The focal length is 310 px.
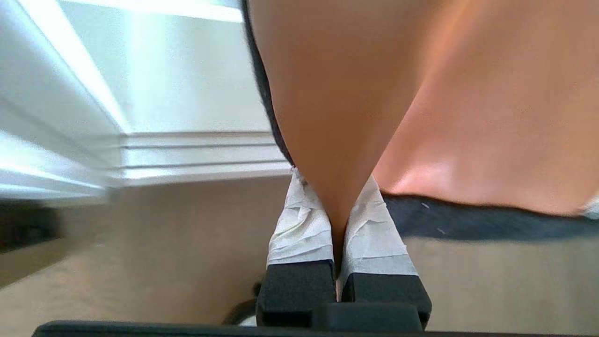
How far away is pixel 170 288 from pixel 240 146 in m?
0.364

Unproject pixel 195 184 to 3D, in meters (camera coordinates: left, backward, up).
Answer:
(0.255, -0.749, -0.030)

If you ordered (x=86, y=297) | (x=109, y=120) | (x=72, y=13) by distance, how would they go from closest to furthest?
(x=72, y=13)
(x=109, y=120)
(x=86, y=297)

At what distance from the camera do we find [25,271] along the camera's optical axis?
17.23 inches

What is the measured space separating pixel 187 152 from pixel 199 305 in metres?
0.361

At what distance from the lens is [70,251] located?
2.057ft

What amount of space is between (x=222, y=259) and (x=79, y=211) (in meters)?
0.323

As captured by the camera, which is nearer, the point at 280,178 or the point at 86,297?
the point at 86,297

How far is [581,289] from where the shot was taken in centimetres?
114.9

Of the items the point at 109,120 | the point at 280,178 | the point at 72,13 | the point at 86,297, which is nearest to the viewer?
the point at 72,13

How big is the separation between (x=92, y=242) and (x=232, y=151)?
0.353m

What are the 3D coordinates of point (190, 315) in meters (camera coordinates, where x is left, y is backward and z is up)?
(0.256, -0.708, -0.334)

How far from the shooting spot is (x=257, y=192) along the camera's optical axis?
2.670 ft

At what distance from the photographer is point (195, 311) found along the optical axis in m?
0.713

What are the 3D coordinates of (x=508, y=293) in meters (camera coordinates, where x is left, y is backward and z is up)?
(-0.688, -1.001, -0.401)

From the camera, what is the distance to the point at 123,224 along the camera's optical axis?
0.673 meters

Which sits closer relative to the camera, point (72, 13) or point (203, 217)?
point (72, 13)

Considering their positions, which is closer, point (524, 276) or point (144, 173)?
point (144, 173)

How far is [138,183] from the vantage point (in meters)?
0.640

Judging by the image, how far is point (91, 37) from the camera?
0.923ft

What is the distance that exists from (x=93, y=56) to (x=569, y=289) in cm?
156.7

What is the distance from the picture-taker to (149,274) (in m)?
0.683

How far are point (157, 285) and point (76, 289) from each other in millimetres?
154
